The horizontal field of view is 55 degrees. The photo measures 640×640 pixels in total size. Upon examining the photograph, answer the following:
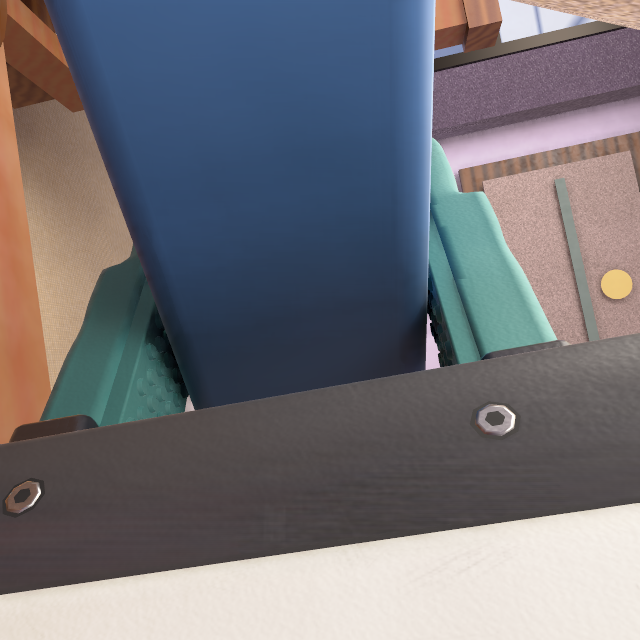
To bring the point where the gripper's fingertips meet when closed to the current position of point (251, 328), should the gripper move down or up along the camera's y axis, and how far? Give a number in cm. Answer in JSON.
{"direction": "down", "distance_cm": 3.1}

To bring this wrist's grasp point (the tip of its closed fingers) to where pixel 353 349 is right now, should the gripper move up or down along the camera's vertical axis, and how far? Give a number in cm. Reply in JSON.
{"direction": "down", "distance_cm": 3.4}

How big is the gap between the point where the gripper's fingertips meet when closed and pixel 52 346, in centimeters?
178.1

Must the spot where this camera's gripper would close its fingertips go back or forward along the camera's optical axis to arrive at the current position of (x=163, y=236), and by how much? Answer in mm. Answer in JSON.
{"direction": "back", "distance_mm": 64}

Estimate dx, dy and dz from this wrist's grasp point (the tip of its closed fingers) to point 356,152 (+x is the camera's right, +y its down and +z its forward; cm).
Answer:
(1.0, 0.8, -7.2)

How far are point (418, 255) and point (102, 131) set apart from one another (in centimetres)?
4.7

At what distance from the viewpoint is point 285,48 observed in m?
0.069

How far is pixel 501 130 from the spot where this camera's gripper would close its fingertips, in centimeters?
271.8

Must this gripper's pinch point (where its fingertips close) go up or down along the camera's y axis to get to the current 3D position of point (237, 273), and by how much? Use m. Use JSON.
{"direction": "down", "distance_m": 0.022}

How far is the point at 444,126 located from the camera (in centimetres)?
251.0

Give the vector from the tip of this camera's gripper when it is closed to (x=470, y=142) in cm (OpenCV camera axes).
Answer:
(65.8, -74.0, 249.2)

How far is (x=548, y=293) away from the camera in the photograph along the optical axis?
2496mm

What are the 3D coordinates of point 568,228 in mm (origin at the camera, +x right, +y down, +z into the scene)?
(1014, -373, 2486)

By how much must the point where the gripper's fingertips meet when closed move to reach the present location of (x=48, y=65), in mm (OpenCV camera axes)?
(-597, -535, 1201)

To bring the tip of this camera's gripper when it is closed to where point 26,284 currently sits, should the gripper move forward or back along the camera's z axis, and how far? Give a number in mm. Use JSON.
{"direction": "forward", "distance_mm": 276}

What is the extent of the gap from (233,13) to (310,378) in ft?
0.196

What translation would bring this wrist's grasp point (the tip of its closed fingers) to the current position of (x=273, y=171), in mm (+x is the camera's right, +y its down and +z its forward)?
(-1, 10, -70)

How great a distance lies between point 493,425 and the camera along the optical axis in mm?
59

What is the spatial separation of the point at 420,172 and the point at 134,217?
0.040m

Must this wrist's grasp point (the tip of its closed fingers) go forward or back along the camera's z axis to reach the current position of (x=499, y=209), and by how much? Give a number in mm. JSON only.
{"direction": "forward", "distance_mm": 2393}
